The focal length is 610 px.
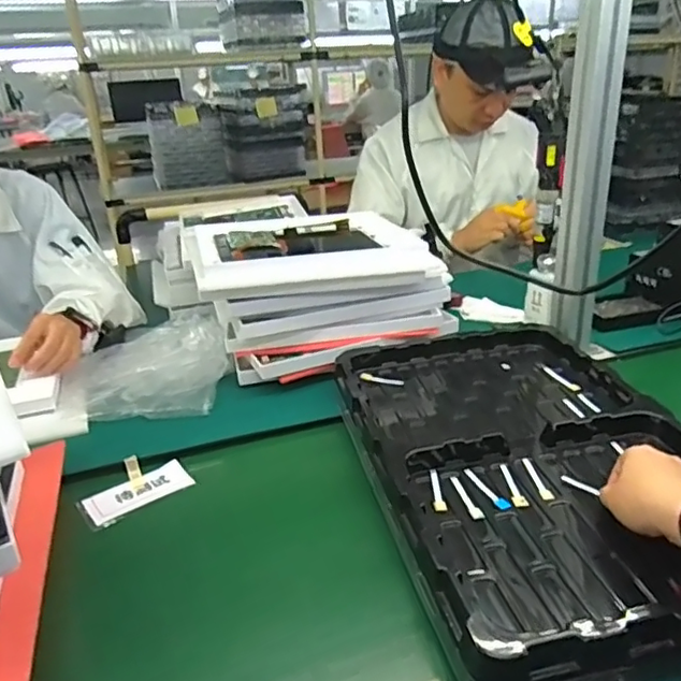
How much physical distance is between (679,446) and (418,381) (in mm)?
288

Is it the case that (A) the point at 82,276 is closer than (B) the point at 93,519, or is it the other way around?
(B) the point at 93,519

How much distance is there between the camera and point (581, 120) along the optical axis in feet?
2.41

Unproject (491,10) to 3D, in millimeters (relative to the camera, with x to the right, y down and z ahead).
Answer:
(279, -610, 1125)

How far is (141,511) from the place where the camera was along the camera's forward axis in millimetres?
619

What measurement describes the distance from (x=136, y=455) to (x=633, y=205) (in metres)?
1.28

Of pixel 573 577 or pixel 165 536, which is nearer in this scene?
pixel 573 577

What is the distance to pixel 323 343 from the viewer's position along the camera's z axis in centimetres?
83.6

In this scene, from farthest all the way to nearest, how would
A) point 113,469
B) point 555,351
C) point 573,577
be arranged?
point 555,351 > point 113,469 > point 573,577

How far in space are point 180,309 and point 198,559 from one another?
0.58 metres

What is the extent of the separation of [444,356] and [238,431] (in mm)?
281

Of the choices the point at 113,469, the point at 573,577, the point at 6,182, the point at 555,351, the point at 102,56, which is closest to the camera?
the point at 573,577

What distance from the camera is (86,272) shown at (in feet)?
3.41

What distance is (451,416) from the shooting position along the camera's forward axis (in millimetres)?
680

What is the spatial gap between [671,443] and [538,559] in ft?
0.70

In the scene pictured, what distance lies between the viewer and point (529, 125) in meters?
1.44

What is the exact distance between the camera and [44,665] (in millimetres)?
482

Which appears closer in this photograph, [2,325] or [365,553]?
[365,553]

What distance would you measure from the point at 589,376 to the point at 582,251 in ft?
0.55

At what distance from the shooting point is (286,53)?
251.0 cm

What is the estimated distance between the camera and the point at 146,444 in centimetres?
70.9

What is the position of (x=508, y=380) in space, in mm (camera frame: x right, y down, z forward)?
(203, 49, 736)

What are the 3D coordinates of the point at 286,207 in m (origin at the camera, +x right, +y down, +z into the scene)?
(-0.112, -0.274, 1.260)
